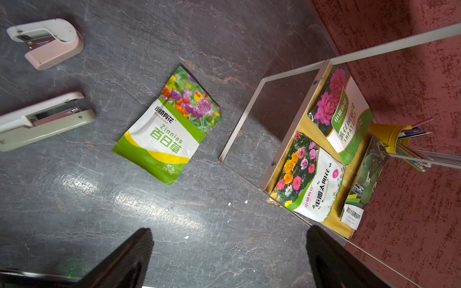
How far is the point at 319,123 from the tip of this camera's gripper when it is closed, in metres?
0.207

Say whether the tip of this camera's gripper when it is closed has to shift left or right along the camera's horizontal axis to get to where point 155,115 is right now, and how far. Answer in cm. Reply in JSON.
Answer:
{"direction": "left", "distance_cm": 12.8}

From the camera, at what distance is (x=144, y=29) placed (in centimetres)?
26.2

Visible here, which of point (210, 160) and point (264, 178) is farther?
point (210, 160)

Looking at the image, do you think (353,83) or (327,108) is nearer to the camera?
(327,108)

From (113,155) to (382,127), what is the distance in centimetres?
73.8

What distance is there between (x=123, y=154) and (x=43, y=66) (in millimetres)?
141

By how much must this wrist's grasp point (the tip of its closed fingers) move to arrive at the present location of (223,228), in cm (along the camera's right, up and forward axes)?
(-1.3, -14.5, 30.1)

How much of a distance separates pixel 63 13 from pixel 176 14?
153 millimetres

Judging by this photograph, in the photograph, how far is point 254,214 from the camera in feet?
1.427

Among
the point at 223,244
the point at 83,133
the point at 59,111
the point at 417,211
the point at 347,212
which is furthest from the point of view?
the point at 417,211

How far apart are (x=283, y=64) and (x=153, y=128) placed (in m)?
0.328

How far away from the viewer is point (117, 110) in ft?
0.867

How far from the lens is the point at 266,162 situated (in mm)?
421

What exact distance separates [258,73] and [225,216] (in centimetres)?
32.3

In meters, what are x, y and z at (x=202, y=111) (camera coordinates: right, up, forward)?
(-0.052, 0.059, 0.318)

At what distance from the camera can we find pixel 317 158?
251 mm

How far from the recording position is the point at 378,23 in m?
0.388

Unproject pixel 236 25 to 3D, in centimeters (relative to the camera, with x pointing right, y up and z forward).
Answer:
(1.6, 22.2, 32.8)

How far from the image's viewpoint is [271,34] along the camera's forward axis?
36.7 centimetres

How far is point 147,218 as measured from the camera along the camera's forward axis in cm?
31.2

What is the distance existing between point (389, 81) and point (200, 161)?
2.015ft

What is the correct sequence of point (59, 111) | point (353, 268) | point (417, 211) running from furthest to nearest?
point (417, 211) > point (59, 111) > point (353, 268)

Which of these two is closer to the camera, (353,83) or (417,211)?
(353,83)

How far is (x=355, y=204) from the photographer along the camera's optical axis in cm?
33.1

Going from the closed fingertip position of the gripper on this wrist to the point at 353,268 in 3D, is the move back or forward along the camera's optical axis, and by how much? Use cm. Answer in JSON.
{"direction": "back", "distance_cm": 3.2}

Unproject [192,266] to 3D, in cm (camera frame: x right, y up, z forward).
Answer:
(-8.4, -26.9, 37.5)
